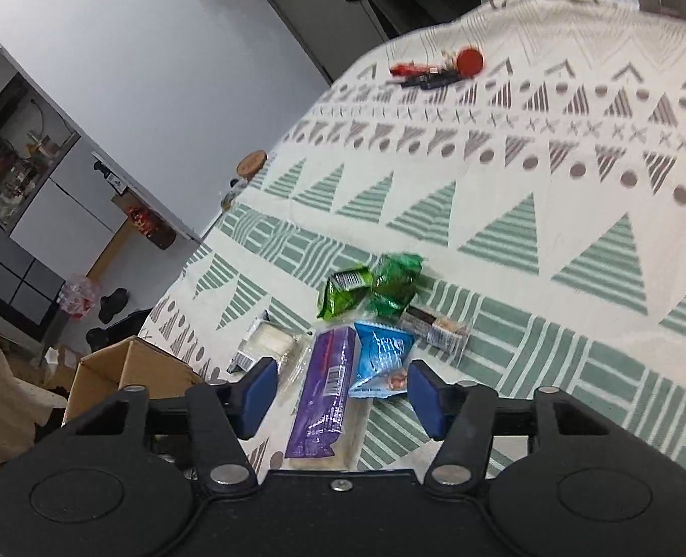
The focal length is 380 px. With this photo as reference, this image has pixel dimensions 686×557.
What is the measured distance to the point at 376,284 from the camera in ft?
0.93

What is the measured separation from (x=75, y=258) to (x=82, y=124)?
1.49 metres

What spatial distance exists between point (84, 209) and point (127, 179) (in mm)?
1198

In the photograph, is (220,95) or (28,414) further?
(220,95)

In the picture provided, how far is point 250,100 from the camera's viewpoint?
4.661ft

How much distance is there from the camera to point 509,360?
0.22m

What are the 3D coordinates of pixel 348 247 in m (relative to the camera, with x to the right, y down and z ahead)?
(0.005, -0.030, 0.371)

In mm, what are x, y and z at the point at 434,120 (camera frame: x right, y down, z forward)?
(107, -184, 406)

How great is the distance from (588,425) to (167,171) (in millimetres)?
1504

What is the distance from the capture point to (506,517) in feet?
0.14

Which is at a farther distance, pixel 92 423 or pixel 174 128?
pixel 174 128

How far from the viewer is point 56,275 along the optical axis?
2448 mm

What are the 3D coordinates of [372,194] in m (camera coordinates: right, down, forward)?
(0.032, -0.089, 0.393)

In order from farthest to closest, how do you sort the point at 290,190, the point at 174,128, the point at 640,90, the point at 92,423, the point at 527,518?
the point at 174,128, the point at 290,190, the point at 640,90, the point at 92,423, the point at 527,518

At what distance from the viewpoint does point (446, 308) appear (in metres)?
0.27

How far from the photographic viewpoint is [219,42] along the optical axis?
1.24m

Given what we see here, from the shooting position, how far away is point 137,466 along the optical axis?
53mm

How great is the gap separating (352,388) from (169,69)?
1423 mm

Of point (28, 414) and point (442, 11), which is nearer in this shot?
point (442, 11)

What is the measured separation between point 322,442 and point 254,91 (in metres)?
1.52

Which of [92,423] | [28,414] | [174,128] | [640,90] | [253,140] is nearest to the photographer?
[92,423]

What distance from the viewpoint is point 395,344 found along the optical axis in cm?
25.7

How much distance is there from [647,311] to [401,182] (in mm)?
267
